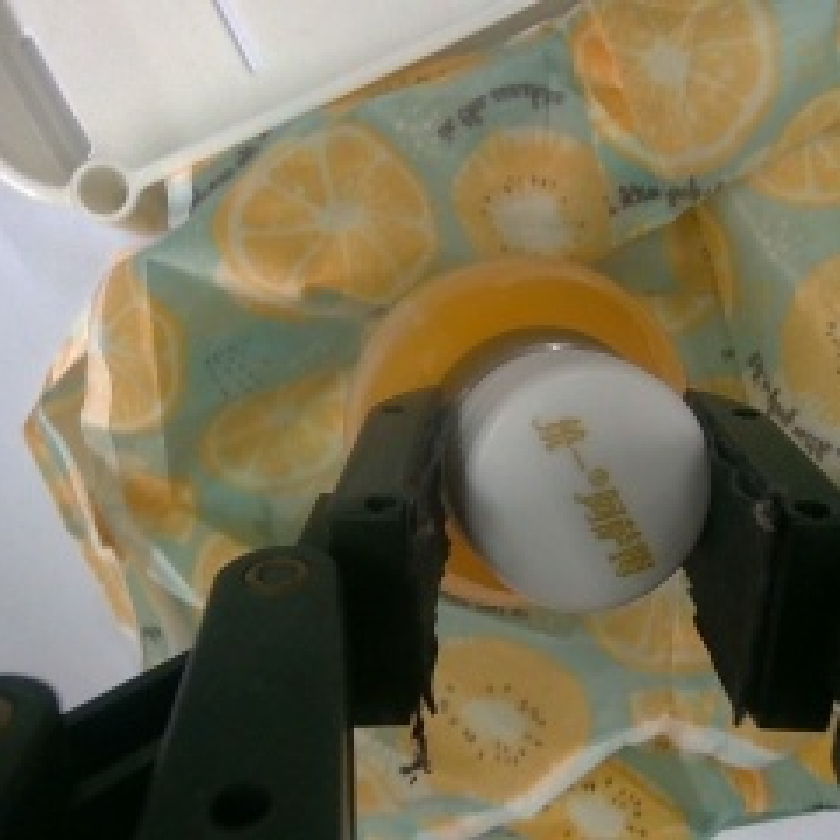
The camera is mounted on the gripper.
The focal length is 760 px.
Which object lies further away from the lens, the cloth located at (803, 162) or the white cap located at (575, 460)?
the cloth
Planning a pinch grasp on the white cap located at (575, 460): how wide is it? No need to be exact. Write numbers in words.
three centimetres
